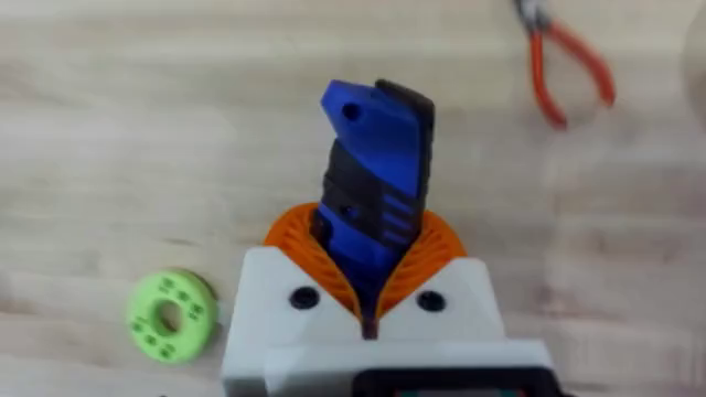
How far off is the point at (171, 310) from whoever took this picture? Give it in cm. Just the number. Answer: 42.1
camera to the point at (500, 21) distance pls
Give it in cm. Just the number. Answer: 36.8
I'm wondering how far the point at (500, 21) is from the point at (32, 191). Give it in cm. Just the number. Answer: 51.9
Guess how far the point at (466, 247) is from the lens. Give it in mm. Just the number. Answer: 381
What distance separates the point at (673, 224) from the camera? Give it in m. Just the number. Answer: 0.356
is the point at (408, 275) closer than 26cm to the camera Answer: yes
